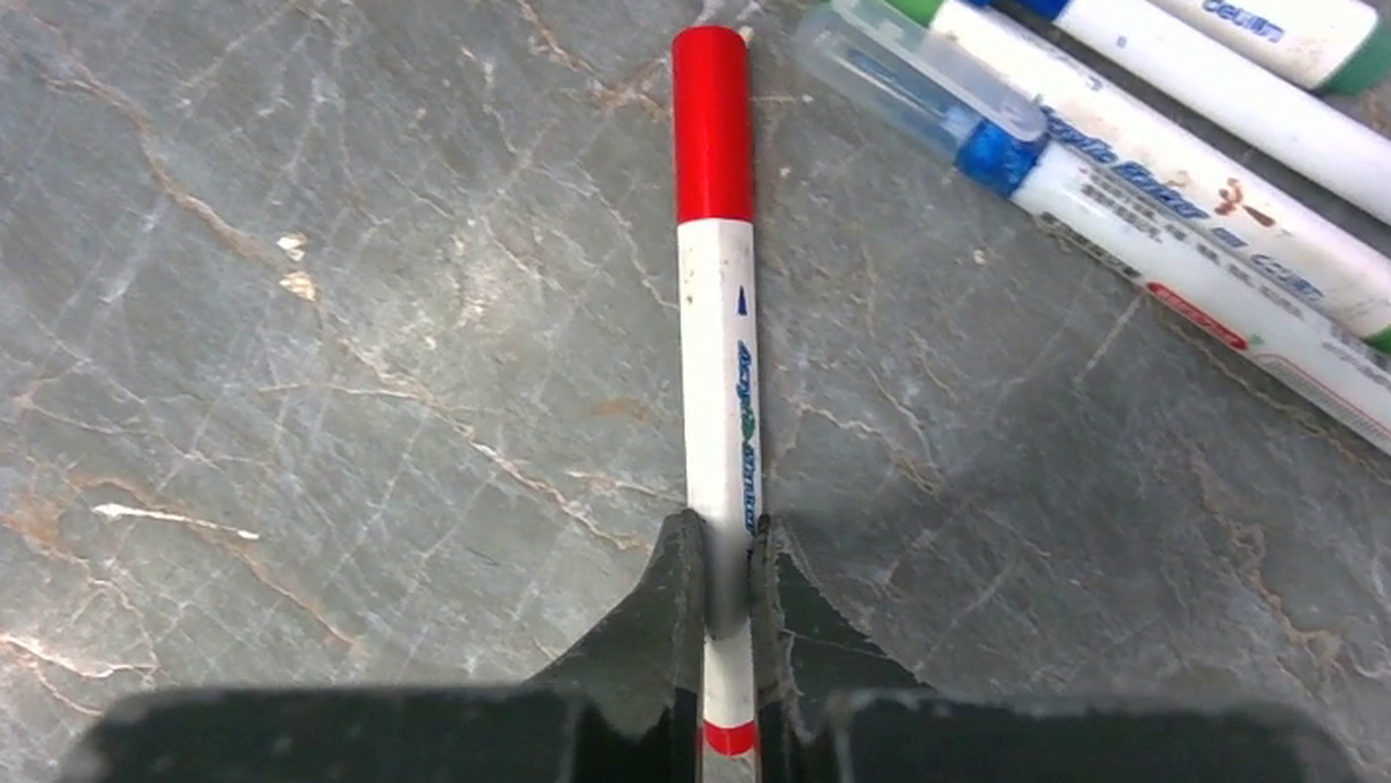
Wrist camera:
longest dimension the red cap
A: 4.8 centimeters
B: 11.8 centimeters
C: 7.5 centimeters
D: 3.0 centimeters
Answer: D
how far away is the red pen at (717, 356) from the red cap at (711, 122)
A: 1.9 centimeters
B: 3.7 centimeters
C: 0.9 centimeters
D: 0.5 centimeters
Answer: B
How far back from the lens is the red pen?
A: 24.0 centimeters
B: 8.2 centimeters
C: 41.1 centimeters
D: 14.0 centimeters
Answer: D
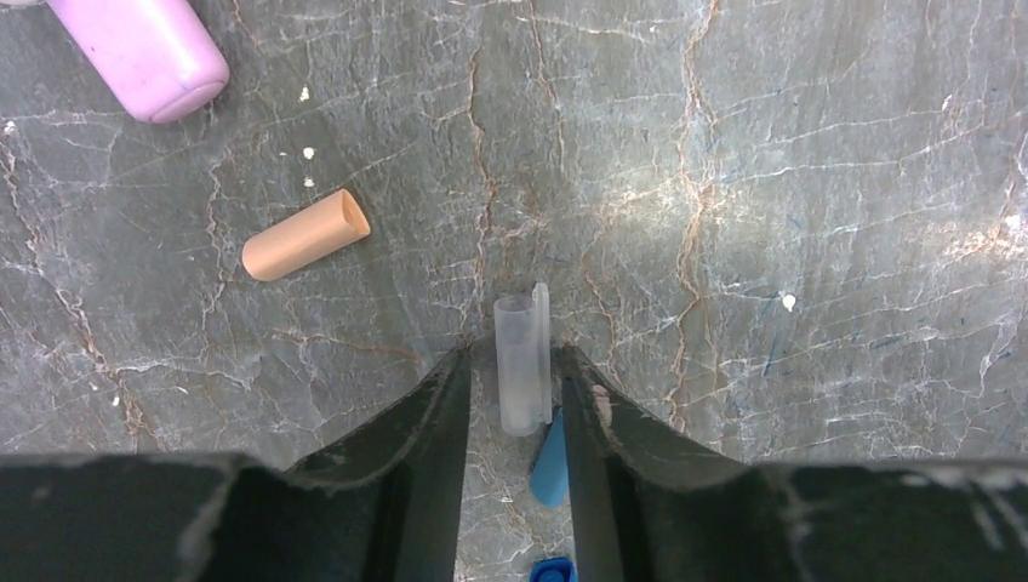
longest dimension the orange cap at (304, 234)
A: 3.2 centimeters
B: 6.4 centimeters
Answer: A
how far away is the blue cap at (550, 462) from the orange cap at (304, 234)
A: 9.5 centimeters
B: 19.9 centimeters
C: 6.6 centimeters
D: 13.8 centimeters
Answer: A
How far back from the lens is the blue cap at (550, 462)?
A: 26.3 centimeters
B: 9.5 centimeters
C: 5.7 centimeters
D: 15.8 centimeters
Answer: D
